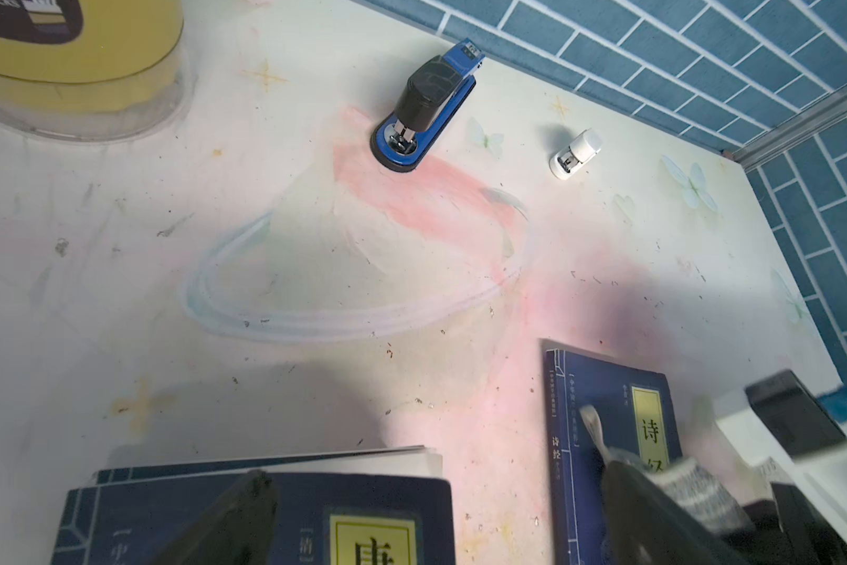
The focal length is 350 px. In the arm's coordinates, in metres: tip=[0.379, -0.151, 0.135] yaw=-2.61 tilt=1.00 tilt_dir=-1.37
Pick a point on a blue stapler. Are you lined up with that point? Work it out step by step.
Blue stapler: pixel (437, 89)
Going straight down, the gripper lands at: (340, 462)
Offset right in the picture ≈ 0.026 m
Offset up in the picture ≈ 0.217 m
Picture right, in the arm's axes = (cos(yaw), sin(yaw)) = (cos(-2.61), sin(-2.61)) = (-0.862, -0.507)
Picture up, in the arm's axes = (-sin(yaw), cos(yaw)) = (0.507, -0.862)
Move = offset right × picture right + offset up × picture up = 0.026 × (-0.862, -0.507) + 0.217 × (0.507, -0.862) = (0.088, -0.200) m
Goal = tip + move = (0.379, -0.151) + (0.088, -0.200) = (0.467, -0.351) m
Distance to move = √(0.088² + (-0.200)²) = 0.219 m
Lined up (within 0.02 m)? 0.219 ≥ 0.02, so no
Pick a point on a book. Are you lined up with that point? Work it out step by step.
Book: pixel (626, 393)
Going straight down, the gripper lands at: (340, 462)
Offset right in the picture ≈ 0.215 m
Offset up in the picture ≈ 0.044 m
Picture right, in the arm's axes = (cos(yaw), sin(yaw)) = (cos(-2.61), sin(-2.61)) = (-0.862, -0.507)
Picture up, in the arm's axes = (-sin(yaw), cos(yaw)) = (0.507, -0.862)
Move = offset right × picture right + offset up × picture up = 0.215 × (-0.862, -0.507) + 0.044 × (0.507, -0.862) = (-0.163, -0.147) m
Goal = tip + move = (0.379, -0.151) + (-0.163, -0.147) = (0.216, -0.298) m
Distance to move = √((-0.163)² + (-0.147)²) = 0.219 m
Lined up (within 0.02 m)? 0.219 ≥ 0.02, so no
